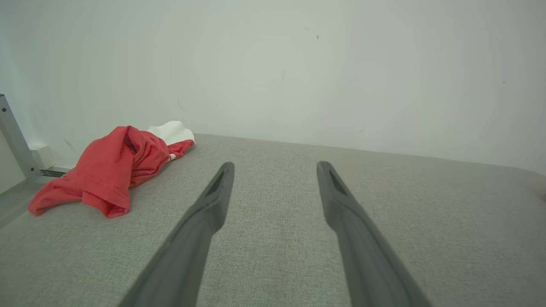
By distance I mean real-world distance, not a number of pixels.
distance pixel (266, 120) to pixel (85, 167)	49 cm
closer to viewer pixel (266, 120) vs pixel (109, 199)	pixel (109, 199)
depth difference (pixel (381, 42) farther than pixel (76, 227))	32 cm
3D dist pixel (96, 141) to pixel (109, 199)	9 cm
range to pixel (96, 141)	28 cm
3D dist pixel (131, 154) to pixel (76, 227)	11 cm
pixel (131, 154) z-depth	29 cm
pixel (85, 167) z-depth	25 cm
